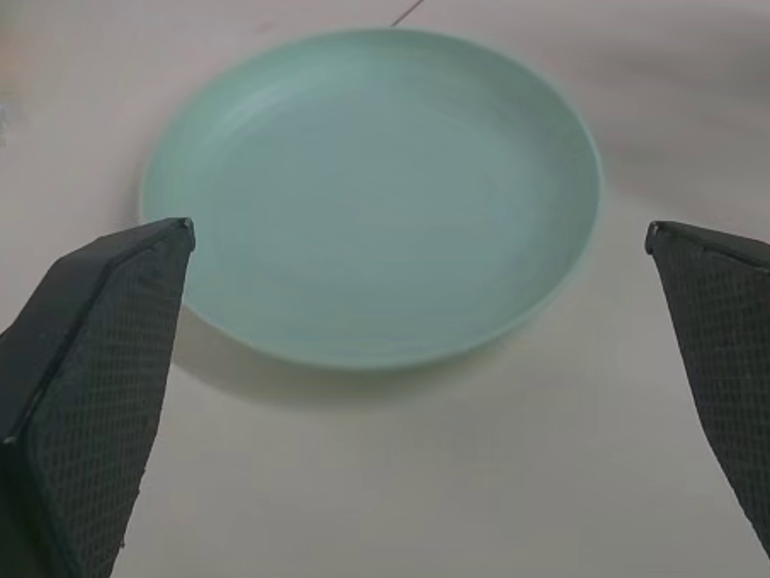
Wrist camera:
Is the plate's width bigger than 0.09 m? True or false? True
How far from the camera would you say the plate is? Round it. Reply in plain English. I'd estimate 0.30 m.
